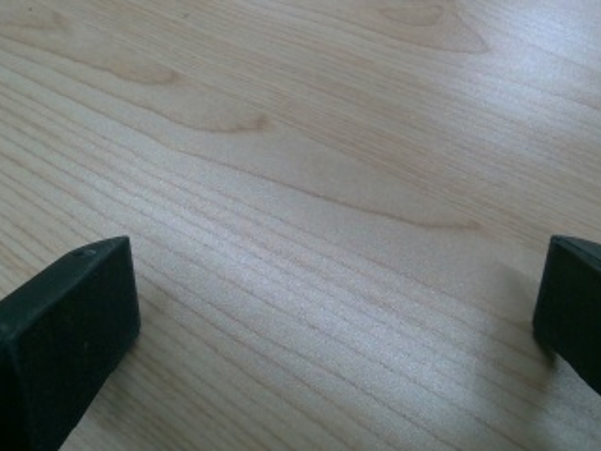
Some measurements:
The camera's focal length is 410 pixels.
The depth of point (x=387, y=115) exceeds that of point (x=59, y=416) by two inches.
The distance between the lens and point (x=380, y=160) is four inches.
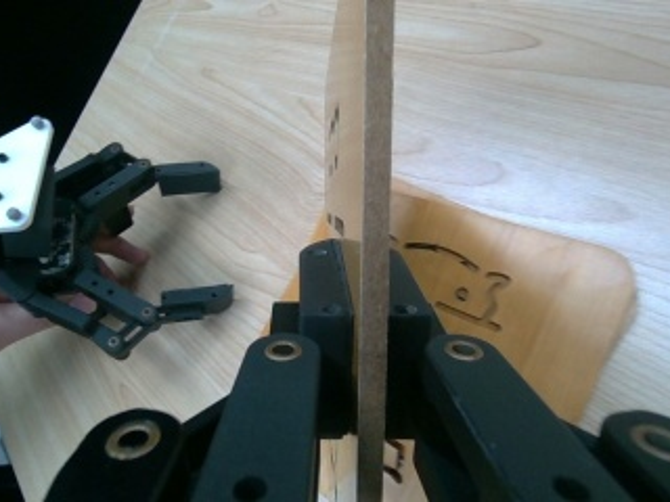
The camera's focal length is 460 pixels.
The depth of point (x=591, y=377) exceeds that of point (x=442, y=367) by four inches.
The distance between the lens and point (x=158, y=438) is two inches.
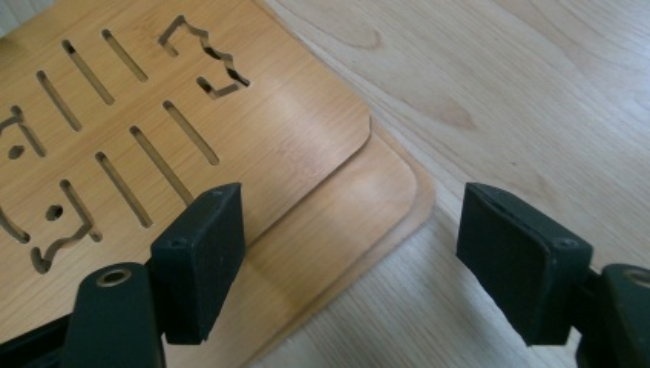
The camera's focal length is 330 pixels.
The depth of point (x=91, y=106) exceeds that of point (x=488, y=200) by two inches.
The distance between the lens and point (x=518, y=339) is four inches.
